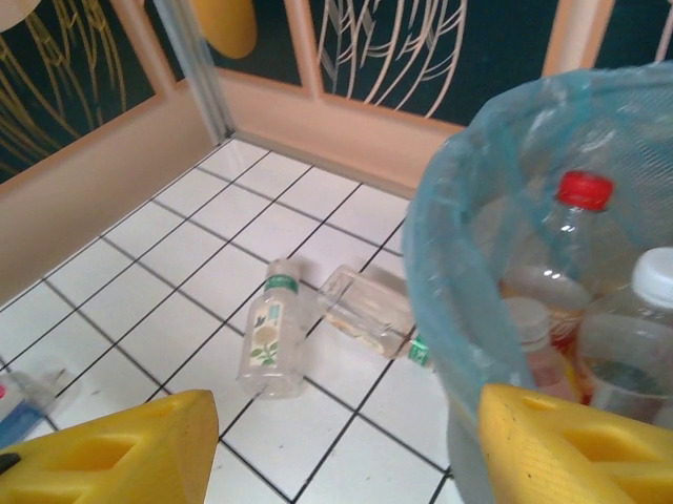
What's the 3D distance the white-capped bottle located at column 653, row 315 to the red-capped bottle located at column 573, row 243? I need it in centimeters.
Around 7.6cm.
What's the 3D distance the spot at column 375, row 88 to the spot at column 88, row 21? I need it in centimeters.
Around 43.6cm.
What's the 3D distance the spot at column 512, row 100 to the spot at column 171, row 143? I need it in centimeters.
Around 70.2cm.
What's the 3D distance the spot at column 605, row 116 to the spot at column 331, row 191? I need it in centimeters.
Around 43.8cm.
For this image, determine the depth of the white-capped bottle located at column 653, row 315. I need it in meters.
Around 0.229m.
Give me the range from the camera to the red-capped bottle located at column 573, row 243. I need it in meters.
Around 0.292m.
